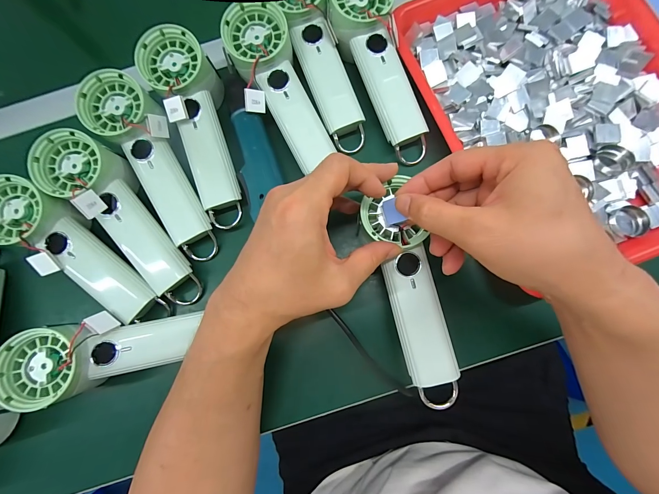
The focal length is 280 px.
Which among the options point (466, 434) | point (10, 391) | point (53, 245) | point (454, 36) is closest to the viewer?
point (10, 391)

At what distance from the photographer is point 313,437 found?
0.40 m

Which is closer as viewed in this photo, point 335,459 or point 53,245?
point 53,245

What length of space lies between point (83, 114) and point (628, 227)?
0.52 metres

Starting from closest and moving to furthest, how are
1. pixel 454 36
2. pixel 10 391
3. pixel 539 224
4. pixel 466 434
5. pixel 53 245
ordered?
pixel 539 224, pixel 10 391, pixel 53 245, pixel 454 36, pixel 466 434

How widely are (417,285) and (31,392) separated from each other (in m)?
0.33

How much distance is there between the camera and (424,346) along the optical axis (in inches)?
9.18

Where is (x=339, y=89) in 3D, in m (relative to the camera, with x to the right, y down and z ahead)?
(0.011, -0.161, 0.290)

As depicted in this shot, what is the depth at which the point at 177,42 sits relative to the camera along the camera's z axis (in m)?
0.28

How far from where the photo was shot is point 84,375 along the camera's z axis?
0.787 feet

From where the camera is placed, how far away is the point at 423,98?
0.944 ft

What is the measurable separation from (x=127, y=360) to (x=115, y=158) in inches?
7.56

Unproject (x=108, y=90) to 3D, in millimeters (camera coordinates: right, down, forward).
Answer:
(-213, -151, 274)

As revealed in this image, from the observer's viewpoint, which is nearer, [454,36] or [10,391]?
[10,391]

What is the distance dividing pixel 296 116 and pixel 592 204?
29.4cm

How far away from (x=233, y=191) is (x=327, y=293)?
0.16 meters

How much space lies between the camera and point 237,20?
276 millimetres

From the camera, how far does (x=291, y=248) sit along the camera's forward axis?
17.6 centimetres

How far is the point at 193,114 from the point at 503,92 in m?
0.31

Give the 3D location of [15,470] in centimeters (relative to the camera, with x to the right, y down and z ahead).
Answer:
(-31.1, 22.1, 28.0)

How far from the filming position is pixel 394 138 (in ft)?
0.94

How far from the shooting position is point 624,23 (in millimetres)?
298

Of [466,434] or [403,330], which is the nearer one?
[403,330]
